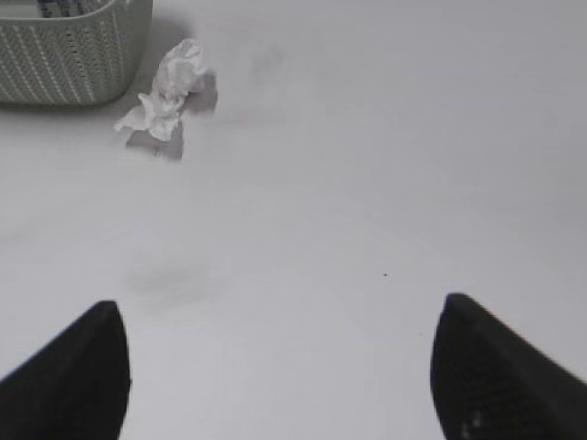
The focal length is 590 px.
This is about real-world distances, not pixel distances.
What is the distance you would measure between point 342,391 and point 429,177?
0.173 meters

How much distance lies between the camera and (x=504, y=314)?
0.359 metres

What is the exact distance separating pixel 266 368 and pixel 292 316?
0.036 meters

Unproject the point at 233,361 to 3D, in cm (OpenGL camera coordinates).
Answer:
(-3.5, -8.1, -34.1)

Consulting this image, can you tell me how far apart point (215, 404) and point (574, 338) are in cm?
21.1

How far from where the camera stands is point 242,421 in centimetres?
32.0

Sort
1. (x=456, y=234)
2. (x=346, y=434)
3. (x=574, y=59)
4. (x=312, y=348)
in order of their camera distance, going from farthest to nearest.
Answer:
(x=574, y=59)
(x=456, y=234)
(x=312, y=348)
(x=346, y=434)

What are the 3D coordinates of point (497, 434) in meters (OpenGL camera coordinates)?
(0.031, -0.033, -0.092)

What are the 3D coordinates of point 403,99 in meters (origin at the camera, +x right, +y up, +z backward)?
(0.088, 0.097, -0.476)

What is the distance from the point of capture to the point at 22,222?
402 mm

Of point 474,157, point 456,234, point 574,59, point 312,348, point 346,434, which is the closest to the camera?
point 346,434

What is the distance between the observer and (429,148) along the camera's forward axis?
44.3 centimetres

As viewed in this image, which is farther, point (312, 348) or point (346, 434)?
point (312, 348)

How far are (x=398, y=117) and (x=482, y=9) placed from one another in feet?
0.557

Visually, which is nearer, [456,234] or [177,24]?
[456,234]

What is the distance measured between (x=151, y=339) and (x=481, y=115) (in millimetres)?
300

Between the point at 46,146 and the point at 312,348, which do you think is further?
the point at 46,146

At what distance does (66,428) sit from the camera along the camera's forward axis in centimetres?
9.1

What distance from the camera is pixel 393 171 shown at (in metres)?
0.430

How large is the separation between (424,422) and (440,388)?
22.1 cm

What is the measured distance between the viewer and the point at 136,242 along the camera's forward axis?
391mm

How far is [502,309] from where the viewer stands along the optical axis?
361mm

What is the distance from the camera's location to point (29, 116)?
466 mm
